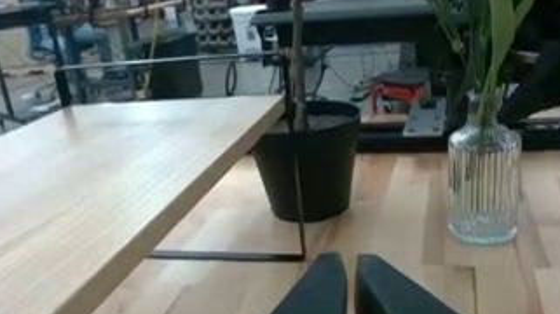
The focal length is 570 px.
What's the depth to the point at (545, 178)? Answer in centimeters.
66.7 cm

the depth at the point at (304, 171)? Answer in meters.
0.557 m

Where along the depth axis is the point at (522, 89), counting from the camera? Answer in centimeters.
46.4 cm

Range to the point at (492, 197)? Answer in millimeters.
504 mm

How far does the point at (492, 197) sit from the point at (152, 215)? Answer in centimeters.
34.6 cm

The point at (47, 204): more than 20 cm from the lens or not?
Yes

